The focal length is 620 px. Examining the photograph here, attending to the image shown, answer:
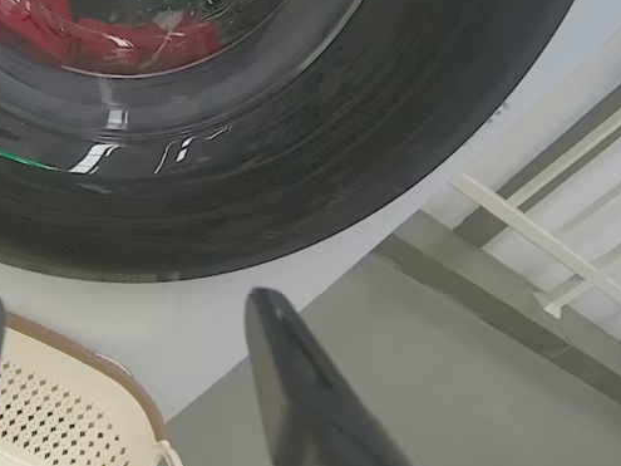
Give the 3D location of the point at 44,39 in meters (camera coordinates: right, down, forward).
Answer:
(-0.189, -0.143, 0.418)

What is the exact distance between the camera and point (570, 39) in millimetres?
429

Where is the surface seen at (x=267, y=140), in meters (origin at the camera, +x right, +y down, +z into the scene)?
(-0.027, -0.058, 0.396)

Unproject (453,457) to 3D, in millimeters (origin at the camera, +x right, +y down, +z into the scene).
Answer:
(243, 397, 1170)

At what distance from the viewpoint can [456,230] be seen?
1987mm

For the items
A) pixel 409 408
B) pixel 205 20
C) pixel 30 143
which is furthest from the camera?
pixel 409 408

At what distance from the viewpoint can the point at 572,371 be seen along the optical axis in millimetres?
1995

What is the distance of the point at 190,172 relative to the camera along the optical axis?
39.6cm

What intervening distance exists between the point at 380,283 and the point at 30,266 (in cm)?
115.5

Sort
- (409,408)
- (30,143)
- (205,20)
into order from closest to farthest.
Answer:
(30,143)
(205,20)
(409,408)

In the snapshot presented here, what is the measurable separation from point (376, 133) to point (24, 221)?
9.03 inches

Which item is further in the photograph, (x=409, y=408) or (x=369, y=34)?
(x=409, y=408)

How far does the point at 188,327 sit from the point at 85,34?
0.843 ft

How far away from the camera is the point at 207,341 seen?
1.774 feet

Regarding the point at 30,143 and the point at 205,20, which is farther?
the point at 205,20

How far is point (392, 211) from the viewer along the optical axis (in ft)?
1.59

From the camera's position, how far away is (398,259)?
1.62 metres

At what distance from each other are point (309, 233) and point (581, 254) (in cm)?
172.3

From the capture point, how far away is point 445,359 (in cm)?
145.3

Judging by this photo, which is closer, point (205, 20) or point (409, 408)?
point (205, 20)

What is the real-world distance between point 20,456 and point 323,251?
13.68 inches

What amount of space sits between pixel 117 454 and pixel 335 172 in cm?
32.5

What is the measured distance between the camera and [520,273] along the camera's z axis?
2.07m
